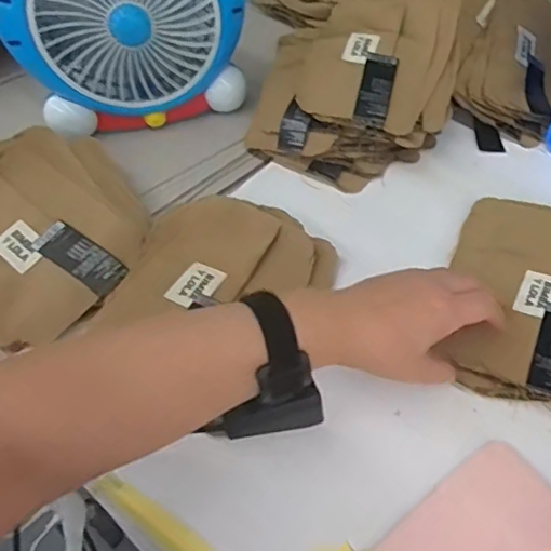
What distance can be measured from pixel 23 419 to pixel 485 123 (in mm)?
580

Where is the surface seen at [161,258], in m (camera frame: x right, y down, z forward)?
(-0.100, -0.015, 0.569)

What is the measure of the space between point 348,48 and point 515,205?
260mm

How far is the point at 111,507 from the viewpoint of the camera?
19.06 inches

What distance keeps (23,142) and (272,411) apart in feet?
1.321

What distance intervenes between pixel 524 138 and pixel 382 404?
1.308ft

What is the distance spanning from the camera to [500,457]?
17.82 inches

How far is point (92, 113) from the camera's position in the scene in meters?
0.727

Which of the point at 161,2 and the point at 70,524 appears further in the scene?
the point at 161,2

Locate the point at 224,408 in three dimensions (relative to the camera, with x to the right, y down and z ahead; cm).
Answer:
(-3.0, 8.4, 39.0)

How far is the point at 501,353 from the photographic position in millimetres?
477

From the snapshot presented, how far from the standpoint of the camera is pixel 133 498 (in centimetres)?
45.5

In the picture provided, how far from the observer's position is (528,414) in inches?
18.47

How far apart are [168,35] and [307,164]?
0.205 metres

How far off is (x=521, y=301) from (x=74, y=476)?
1.218 feet

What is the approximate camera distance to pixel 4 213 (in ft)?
1.965

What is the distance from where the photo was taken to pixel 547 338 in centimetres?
48.1

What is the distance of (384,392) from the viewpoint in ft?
1.601

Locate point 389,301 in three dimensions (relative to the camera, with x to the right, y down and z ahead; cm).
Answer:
(8.3, 1.9, 42.6)

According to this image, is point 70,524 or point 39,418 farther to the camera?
point 70,524

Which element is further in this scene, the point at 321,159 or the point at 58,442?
the point at 321,159

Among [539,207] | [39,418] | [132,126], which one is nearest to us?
[39,418]

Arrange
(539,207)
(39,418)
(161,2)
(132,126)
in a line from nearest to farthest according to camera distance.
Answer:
(39,418) → (539,207) → (161,2) → (132,126)
